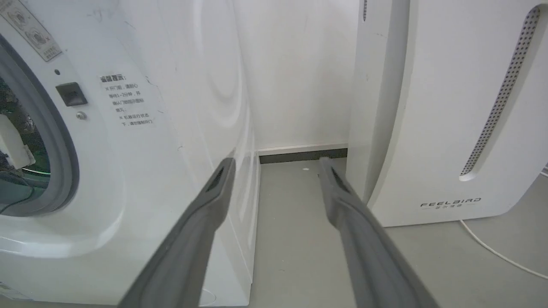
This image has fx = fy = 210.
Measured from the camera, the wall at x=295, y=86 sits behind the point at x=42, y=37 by 20.8 inches.
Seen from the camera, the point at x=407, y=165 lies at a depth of 16.7 inches.
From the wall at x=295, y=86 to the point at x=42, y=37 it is 23.9 inches.
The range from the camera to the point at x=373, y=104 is 16.6 inches.
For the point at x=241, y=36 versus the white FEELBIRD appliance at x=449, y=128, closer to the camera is the white FEELBIRD appliance at x=449, y=128.
